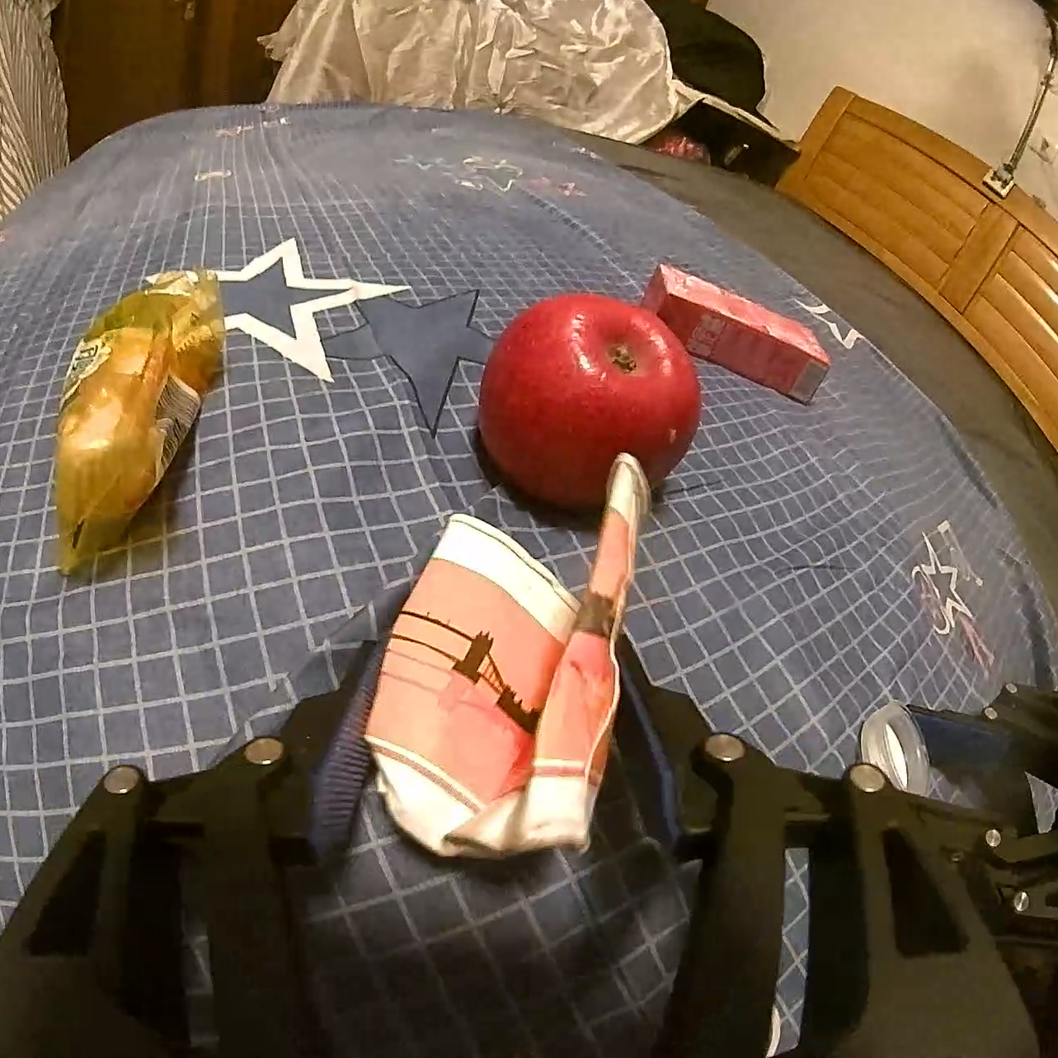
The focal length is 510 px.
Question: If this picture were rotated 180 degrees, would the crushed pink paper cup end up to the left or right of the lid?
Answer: right

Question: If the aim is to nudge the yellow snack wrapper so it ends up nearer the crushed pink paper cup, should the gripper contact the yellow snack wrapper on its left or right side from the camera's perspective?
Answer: left

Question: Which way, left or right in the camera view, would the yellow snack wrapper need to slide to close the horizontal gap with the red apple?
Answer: right

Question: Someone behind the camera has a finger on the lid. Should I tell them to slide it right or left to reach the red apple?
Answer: left

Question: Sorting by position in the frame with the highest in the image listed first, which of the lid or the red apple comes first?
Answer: the red apple

